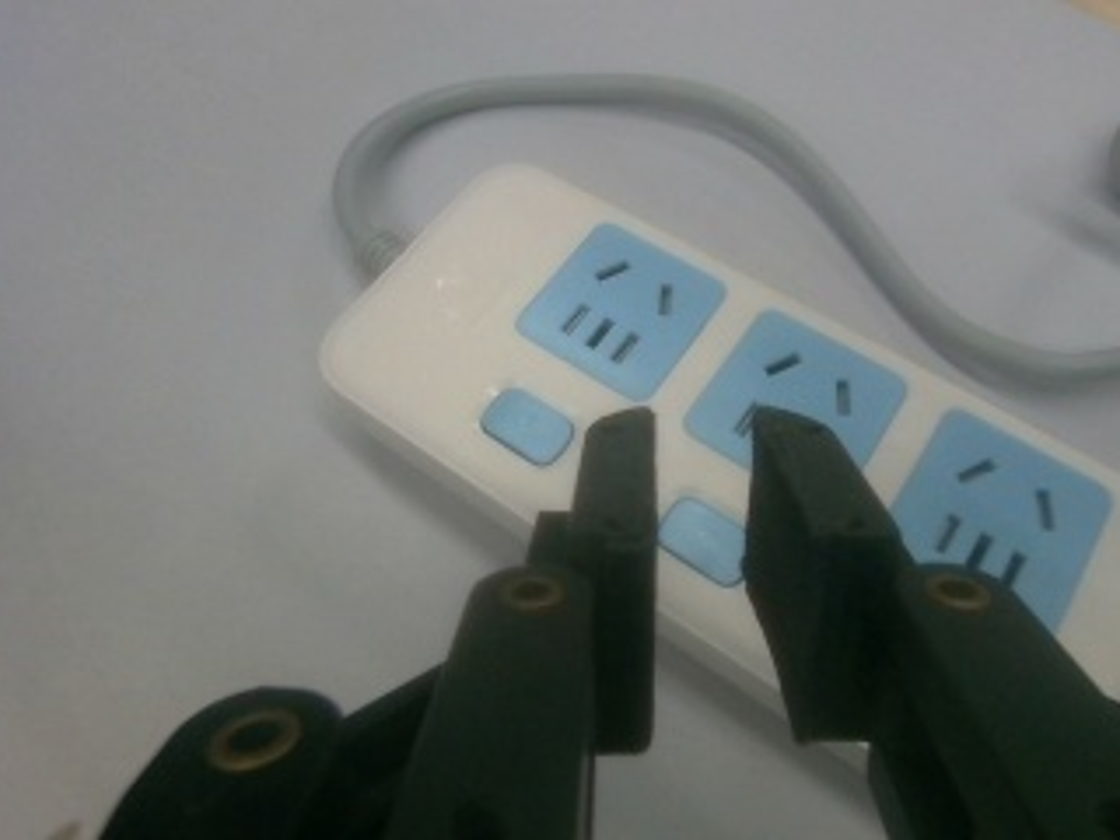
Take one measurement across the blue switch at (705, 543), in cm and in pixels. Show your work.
Actual span ≈ 1.1 cm
Edges: (692, 565), (724, 514)
Span in the image = sqrt((724 - 692)^2 + (565 - 514)^2) = 60 px
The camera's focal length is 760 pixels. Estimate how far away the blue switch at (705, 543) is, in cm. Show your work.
Distance from the camera = focal length * actual span / span in the image = 760 * 1.1 / 60 = 13.9 cm
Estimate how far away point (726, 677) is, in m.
0.15
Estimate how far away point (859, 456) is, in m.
0.15
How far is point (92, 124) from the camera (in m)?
0.23
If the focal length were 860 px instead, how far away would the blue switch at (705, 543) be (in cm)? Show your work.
Distance from the camera = focal length * actual span / span in the image = 860 * 1.1 / 60 = 15.8 cm
